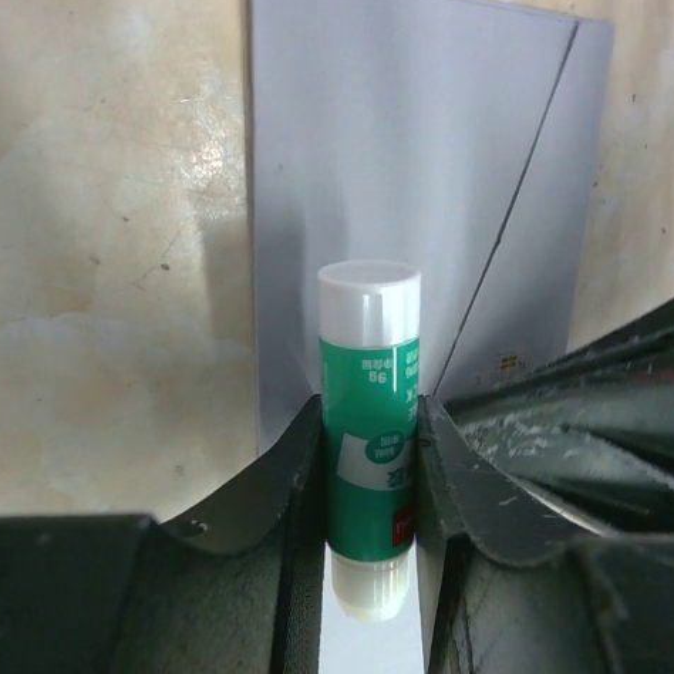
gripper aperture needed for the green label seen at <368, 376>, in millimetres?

16

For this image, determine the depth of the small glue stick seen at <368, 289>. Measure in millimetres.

107

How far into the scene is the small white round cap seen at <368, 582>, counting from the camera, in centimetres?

13.0

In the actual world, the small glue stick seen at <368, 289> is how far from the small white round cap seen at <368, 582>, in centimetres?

6.4

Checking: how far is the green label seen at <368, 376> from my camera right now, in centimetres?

11.2

